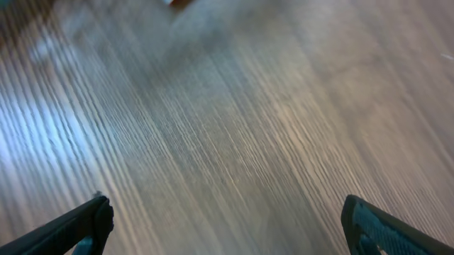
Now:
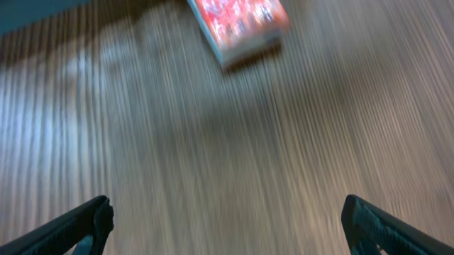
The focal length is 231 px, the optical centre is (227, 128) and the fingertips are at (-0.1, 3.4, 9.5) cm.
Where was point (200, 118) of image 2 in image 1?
[164, 54]
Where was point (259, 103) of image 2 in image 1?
[212, 28]
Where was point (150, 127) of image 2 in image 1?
[125, 76]
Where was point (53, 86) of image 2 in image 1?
[32, 68]
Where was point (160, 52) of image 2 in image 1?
[112, 8]
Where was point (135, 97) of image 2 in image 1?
[105, 55]
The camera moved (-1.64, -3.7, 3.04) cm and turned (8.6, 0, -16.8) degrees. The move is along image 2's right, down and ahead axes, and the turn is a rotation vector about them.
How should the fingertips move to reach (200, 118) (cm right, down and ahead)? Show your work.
Match in image 1: (164, 54)
Lens distortion: small
Corrected for the turn = (164, 54) rotated by (-8.6, 0, 16.8) degrees = (185, 76)
Disparity in y = 76 - 118 = -42 px
Pixels from centre = 76 - 128 = -52 px
Depth = (focal length * move down - pixels from centre * move ahead) / disparity = (231 * (-3.7) - (-52) * 3.04) / (-42) = (-854.7 - (-158.08)) / (-42) = -696.62 / (-42) = 16.6 cm
Right of the camera = (x - centre x) * depth / focal length = (200 - 227) * 16.6 / 231 = -1.9 cm
Down from the camera = (y - centre y) * depth / focal length = (118 - 128) * 16.6 / 231 = -0.7 cm
From the fingertips = (right, down, depth) - fingertips = (-1.9, -0.7, 16.6) - (-0.1, 3.4, 9.5) = (-1.8, -4.1, 7.1) cm
Would closing now pinch that exact spot? no
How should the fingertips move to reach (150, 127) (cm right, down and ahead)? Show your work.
Match in image 1: (125, 76)
Lens distortion: small
Corrected for the turn = (125, 76) rotated by (-8.6, 0, 16.8) degrees = (142, 85)
Disparity in y = 85 - 127 = -42 px
Pixels from centre = 85 - 128 = -43 px
Depth = (focal length * move down - pixels from centre * move ahead) / disparity = (231 * (-3.7) - (-43) * 3.04) / (-42) = (-854.7 - (-130.72)) / (-42) = -723.98 / (-42) = 17.2 cm
Right of the camera = (x - centre x) * depth / focal length = (150 - 227) * 17.2 / 231 = -5.7 cm
Down from the camera = (y - centre y) * depth / focal length = (127 - 128) * 17.2 / 231 = -0.1 cm
From the fingertips = (right, down, depth) - fingertips = (-5.7, -0.1, 17.2) - (-0.1, 3.4, 9.5) = (-5.6, -3.5, 7.7) cm
Would closing now pinch that exact spot? no
